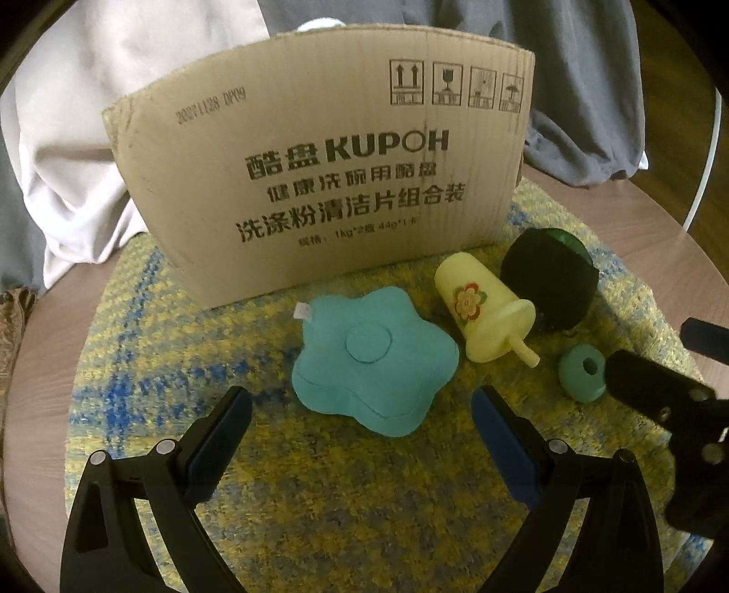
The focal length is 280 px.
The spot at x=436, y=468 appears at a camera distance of 11 cm.
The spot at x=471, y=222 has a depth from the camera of 18 cm.
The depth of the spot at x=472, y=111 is 11 cm.
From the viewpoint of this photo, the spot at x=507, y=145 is 13 cm away.
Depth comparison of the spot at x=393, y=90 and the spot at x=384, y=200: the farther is the spot at x=384, y=200.
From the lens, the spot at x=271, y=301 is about 18 cm away.
